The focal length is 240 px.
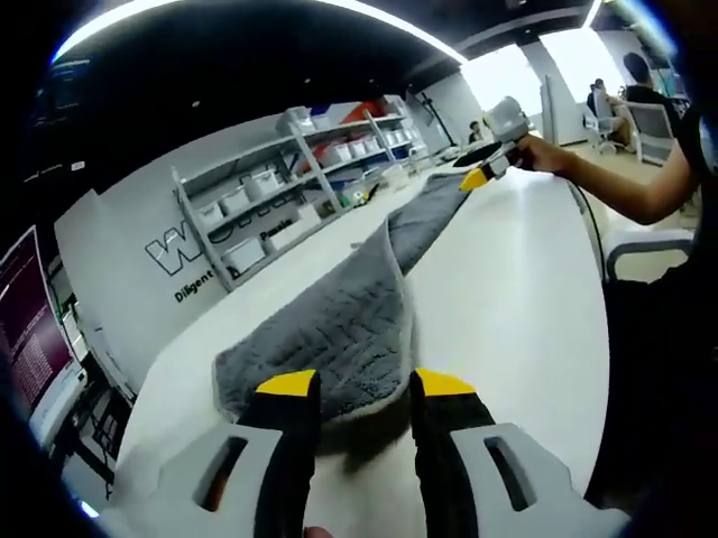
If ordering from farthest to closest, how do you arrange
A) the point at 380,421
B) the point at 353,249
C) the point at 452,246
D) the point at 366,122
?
the point at 366,122 > the point at 353,249 > the point at 452,246 > the point at 380,421

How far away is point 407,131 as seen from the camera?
4254 mm

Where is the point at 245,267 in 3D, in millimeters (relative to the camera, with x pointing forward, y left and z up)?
(2235, 1215, 6)

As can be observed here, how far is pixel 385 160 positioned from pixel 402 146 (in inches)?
30.07

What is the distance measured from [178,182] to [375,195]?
1.780m

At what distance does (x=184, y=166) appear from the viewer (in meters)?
2.097

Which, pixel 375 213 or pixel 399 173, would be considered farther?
pixel 399 173

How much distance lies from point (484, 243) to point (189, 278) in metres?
2.777

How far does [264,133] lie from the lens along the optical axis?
9.217ft

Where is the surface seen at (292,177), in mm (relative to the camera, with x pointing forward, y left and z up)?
(2730, 890, 1125)

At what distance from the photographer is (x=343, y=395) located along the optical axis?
0.427ft

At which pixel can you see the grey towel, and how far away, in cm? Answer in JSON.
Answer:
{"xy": [338, 325], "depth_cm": 20.7}

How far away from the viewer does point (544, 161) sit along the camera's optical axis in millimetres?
284

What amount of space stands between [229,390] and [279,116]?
3.910 metres

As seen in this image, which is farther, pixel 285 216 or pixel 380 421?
pixel 285 216

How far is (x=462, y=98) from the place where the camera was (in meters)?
4.563

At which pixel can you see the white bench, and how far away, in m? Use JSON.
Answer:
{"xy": [527, 291], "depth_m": 0.136}

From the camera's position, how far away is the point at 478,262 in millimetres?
204

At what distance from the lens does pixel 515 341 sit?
11.0 centimetres
